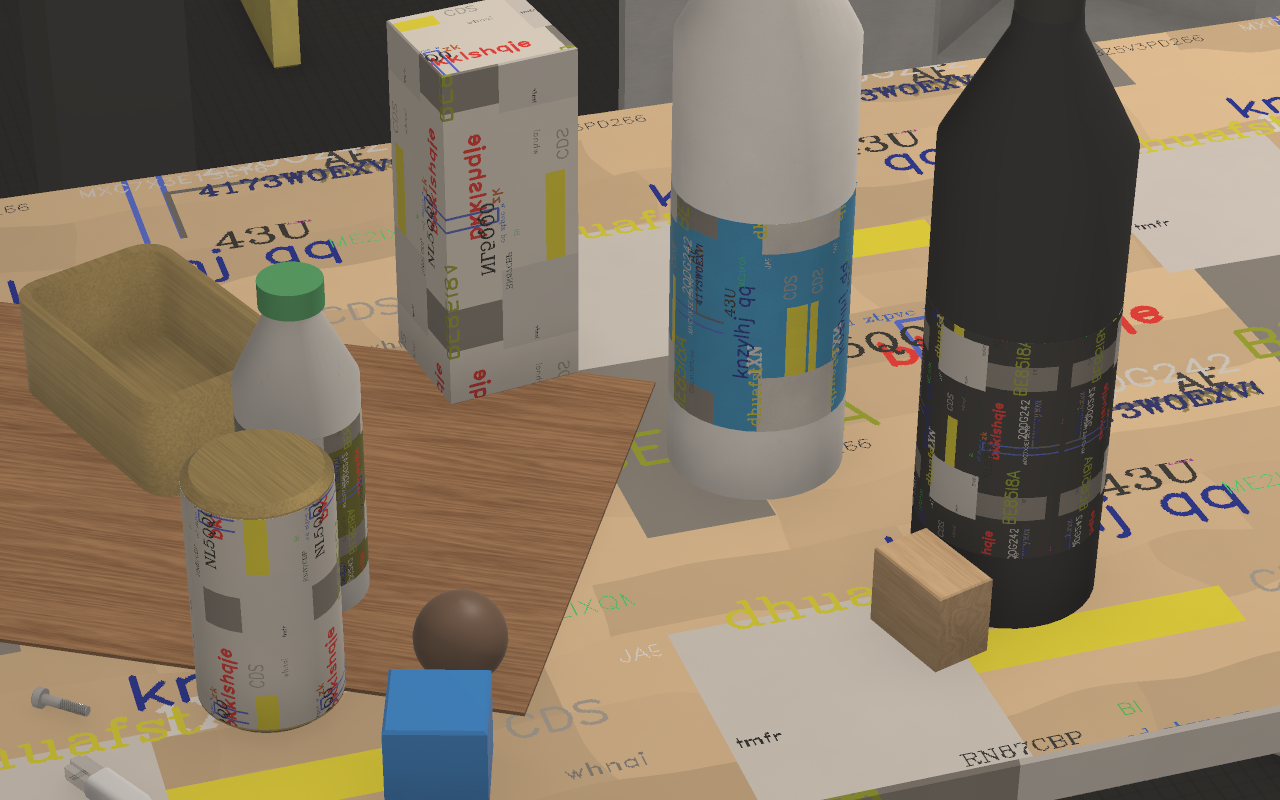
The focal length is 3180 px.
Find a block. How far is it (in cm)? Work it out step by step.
Position in the image: (931, 599)
Edges: (874, 552), (986, 644)
Span in pixels = sqrt((986 - 874)**2 + (644 - 552)**2) = 145 px
Actual span ~ 6.6 cm
Depth = focal length * actual span / span in pixels = 3180 * 6.6 / 145 = 144.7 cm
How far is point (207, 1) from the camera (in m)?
4.140
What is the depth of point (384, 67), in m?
3.985
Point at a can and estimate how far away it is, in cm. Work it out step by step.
Position in the image: (263, 579)
Edges: (254, 429), (271, 732)
Span in pixels = sqrt((271 - 254)**2 + (732 - 429)**2) = 303 px
Actual span ~ 13.4 cm
Depth = focal length * actual span / span in pixels = 3180 * 13.4 / 303 = 140.6 cm
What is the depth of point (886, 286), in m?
1.733
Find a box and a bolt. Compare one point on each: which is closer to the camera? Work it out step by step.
Box: at (485, 195), depth ~ 157.0 cm
Bolt: at (47, 699), depth ~ 141.3 cm
Depths: 141.3 < 157.0
Closer: bolt
